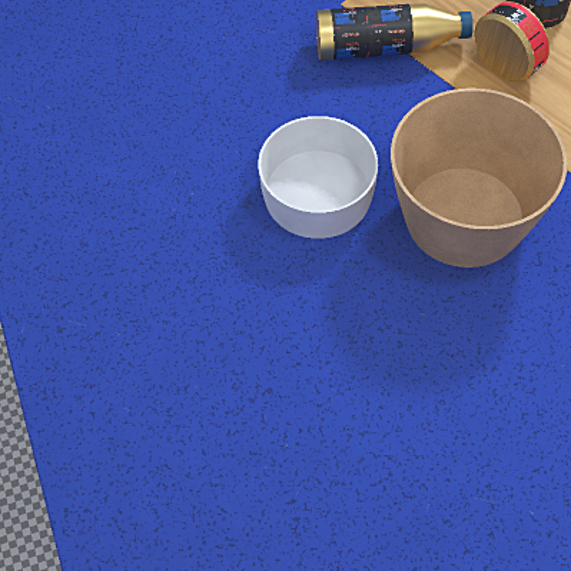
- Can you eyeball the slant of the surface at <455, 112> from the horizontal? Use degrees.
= 79
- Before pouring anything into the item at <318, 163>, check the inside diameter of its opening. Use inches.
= 4.7
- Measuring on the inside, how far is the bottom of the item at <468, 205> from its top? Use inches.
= 3.9
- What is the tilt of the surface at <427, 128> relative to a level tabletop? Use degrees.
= 78
